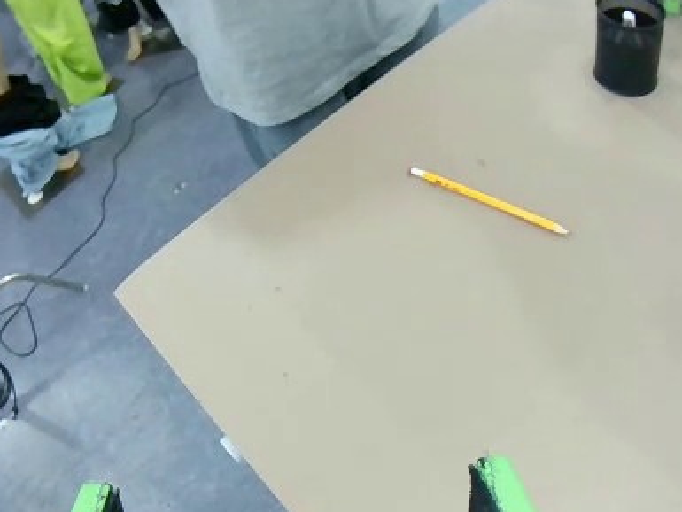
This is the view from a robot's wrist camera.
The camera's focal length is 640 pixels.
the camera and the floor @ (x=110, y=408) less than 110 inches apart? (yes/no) Yes.
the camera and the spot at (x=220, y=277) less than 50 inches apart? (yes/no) Yes.
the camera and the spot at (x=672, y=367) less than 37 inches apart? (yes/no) Yes.
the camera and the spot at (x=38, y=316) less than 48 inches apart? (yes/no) No.
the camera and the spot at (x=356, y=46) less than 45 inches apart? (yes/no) Yes.
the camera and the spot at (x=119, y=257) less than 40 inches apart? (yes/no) No.
